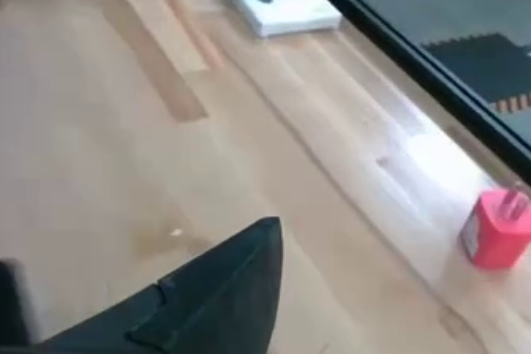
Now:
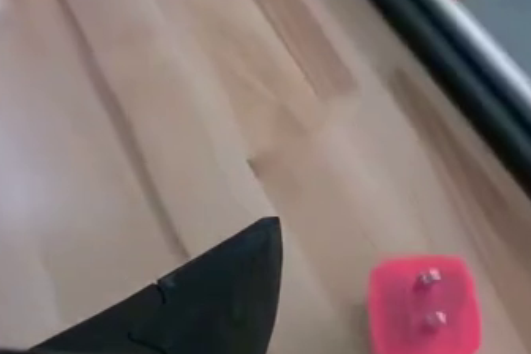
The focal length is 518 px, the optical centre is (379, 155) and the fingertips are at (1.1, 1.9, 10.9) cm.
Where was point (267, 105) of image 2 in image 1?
[380, 134]
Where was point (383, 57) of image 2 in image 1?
[441, 120]
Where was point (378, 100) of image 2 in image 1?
[443, 139]
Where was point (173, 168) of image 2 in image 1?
[333, 161]
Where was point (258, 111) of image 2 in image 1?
[375, 137]
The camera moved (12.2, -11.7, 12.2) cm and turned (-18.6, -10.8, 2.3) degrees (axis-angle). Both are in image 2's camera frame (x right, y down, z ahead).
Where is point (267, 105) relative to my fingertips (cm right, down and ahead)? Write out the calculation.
Same point in image 1: (380, 134)
Lens distortion: small
Corrected for the turn = (380, 134) rotated by (18.6, 10.8, -2.3) degrees = (479, -48)
Shift in x = 479 − 267 = 212 px
Pixels from centre = 479 − 379 = 100 px
Depth = (focal length × move right − pixels from centre × move ahead) ÷ shift = (518 × 12.2 − 100 × 12.2) ÷ 212 = (6319.6 − 1220) ÷ 212 = 5099.6 ÷ 212 = 24.1 cm
Right of the camera = (x − centre x) × depth ÷ focal length = (267 − 379) × 24.1 ÷ 518 = -5.2 cm
Down from the camera = (y − centre y) × depth ÷ focal length = (105 − 155) × 24.1 ÷ 518 = -2.3 cm
Offset = (right, down, depth) − fingertips = (-5.2, -2.3, 24.1) − (1.1, 1.9, 10.9) = (-6.3, -4.2, 13.2) cm
Between the fingers? no
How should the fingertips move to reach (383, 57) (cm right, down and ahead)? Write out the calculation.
Same point in image 1: (441, 120)
Lens distortion: small
Corrected for the turn = (441, 120) rotated by (18.6, 10.8, -2.3) degrees = (549, -70)
Shift in x = 549 − 383 = 166 px
Pixels from centre = 549 − 379 = 170 px
Depth = (focal length × move right − pixels from centre × move ahead) ÷ shift = (518 × 12.2 − 170 × 12.2) ÷ 166 = (6319.6 − 2074) ÷ 166 = 4245.6 ÷ 166 = 25.6 cm
Right of the camera = (x − centre x) × depth ÷ focal length = (383 − 379) × 25.6 ÷ 518 = 0.2 cm
Down from the camera = (y − centre y) × depth ÷ focal length = (57 − 155) × 25.6 ÷ 518 = -4.8 cm
Offset = (right, down, depth) − fingertips = (0.2, -4.8, 25.6) − (1.1, 1.9, 10.9) = (-0.9, -6.7, 14.7) cm
Between the fingers? no
